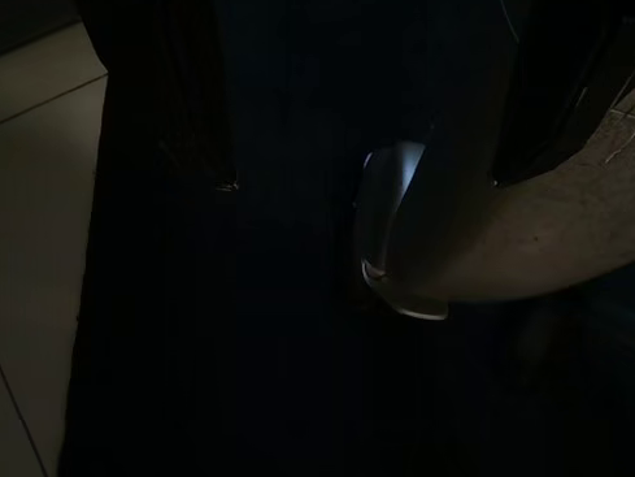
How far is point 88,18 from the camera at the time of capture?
70 mm

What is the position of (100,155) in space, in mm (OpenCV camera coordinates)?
(-281, -109, 672)

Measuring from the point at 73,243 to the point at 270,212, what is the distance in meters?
0.25

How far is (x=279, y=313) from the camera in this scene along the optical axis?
0.62 metres

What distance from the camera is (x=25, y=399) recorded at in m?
0.60

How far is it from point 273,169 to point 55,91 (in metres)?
0.32

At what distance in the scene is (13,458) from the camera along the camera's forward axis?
584mm

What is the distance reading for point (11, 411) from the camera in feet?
1.95

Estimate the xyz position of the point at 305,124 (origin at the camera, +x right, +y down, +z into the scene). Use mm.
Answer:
(-14, -149, 673)

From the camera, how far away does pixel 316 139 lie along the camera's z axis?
26.29 inches

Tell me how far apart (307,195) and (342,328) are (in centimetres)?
16.9

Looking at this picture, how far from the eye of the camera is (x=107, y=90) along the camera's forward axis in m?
0.70

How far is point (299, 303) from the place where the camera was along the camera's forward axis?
62.6 centimetres

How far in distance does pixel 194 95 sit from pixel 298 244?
564 millimetres

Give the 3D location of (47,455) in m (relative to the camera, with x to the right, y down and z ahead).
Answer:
(-0.307, 0.247, 0.585)

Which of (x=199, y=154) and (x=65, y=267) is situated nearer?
(x=199, y=154)

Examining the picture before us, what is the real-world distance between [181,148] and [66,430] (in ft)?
2.02

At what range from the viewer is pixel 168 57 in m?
0.07

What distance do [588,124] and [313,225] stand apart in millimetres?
564
